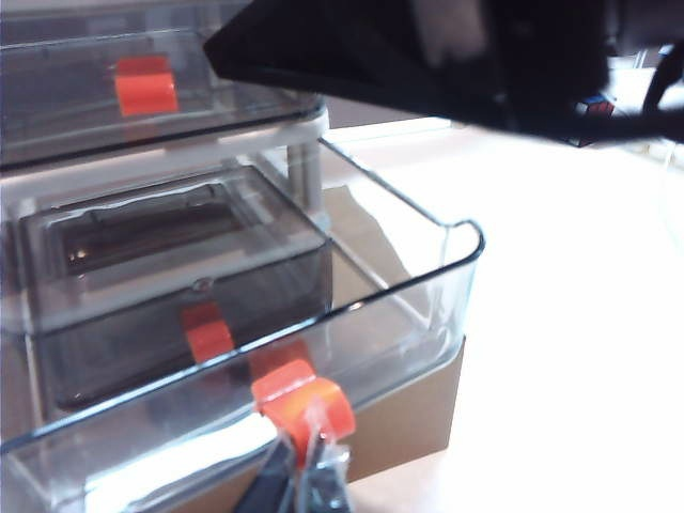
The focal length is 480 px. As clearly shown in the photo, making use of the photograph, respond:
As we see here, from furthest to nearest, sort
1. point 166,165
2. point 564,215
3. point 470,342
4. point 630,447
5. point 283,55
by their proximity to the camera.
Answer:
point 564,215 > point 470,342 > point 630,447 > point 166,165 > point 283,55

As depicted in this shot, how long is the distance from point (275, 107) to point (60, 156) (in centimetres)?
7.3

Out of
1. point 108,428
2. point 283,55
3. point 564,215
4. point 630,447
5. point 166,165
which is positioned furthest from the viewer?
point 564,215

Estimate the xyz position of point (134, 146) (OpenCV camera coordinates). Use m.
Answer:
(-0.073, -0.037, 0.165)

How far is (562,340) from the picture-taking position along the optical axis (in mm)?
369

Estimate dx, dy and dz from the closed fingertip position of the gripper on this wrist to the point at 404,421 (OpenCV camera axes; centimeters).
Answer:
(3.8, 5.0, 16.5)

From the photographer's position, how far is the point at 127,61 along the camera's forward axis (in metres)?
0.151

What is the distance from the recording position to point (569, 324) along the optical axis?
1.256 ft

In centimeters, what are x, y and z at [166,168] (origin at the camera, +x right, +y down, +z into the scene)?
(-6.4, -3.1, 16.9)

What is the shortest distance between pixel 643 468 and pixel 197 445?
0.272 metres

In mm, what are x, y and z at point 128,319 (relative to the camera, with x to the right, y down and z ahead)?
(-87, 24, 191)

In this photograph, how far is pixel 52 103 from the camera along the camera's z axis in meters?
0.149

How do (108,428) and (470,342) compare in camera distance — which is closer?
(108,428)

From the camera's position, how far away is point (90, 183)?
0.525ft

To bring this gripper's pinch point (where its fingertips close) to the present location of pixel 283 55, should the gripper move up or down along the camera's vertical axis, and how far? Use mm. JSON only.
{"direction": "up", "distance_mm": 98}

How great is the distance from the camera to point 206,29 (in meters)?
0.156

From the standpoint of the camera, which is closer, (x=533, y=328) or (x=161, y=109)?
(x=161, y=109)

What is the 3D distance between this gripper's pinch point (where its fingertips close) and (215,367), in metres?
0.031

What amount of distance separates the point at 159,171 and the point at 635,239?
18.53 inches

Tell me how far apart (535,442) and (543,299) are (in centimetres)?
14.5

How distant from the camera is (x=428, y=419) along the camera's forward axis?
268 millimetres

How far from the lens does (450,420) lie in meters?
0.277

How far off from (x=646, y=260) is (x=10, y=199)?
0.489 metres

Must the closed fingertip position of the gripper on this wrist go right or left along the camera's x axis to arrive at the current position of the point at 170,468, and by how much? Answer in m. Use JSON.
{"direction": "left", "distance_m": 0.036}

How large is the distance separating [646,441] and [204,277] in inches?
10.93

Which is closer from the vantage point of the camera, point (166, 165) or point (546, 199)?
point (166, 165)

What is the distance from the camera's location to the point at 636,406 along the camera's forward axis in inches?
12.51
